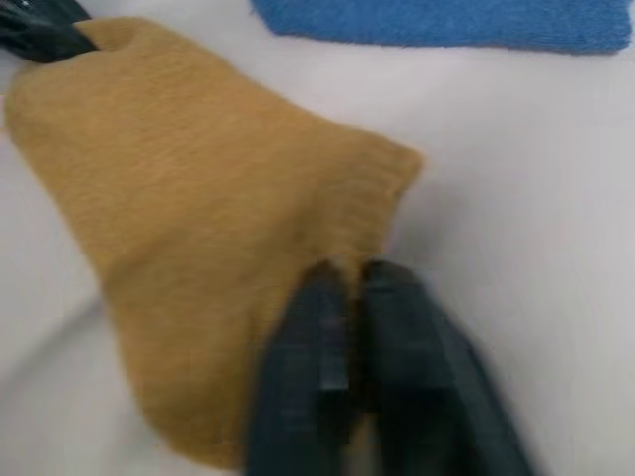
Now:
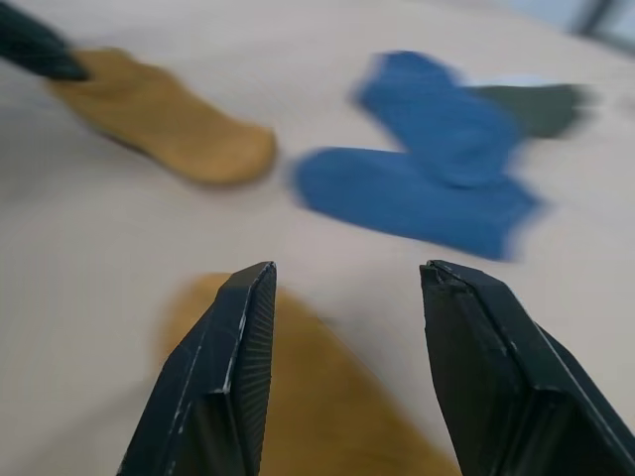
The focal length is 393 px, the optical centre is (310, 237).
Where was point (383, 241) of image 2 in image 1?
[391, 55]
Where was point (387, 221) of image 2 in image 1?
[392, 24]
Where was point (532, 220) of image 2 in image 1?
out of view
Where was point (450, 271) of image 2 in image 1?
on the gripper
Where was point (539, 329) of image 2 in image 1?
on the gripper
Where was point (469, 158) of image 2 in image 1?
out of view
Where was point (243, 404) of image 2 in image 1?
on the gripper
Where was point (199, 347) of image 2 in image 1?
on the gripper
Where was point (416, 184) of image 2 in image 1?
out of view
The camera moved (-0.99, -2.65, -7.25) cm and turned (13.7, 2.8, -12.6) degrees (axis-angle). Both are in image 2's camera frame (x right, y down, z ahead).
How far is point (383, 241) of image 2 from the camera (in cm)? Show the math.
In image 1: (391, 55)
Lens distortion: small
With the camera's turn undone = (391, 55) rotated by (-13.7, -2.8, 12.6) degrees = (391, 178)
Shift in y = 178 - 241 = -63 px
Pixels from centre = 178 - 237 = -59 px
Depth = (focal length * move down - pixels from centre * move ahead) / shift = (393 * (-2.65) - (-59) * (-7.25)) / (-63) = (-1041.45 - 427.75) / (-63) = -1469.2 / (-63) = 23.3 cm
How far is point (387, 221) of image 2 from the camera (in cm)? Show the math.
In image 1: (392, 24)
Lens distortion: small
With the camera's turn undone = (392, 24) rotated by (-13.7, -2.8, 12.6) degrees = (397, 152)
Shift in y = 152 - 221 = -69 px
Pixels from centre = 152 - 237 = -85 px
Depth = (focal length * move down - pixels from centre * move ahead) / shift = (393 * (-2.65) - (-85) * (-7.25)) / (-69) = (-1041.45 - 616.25) / (-69) = -1657.7 / (-69) = 24.0 cm
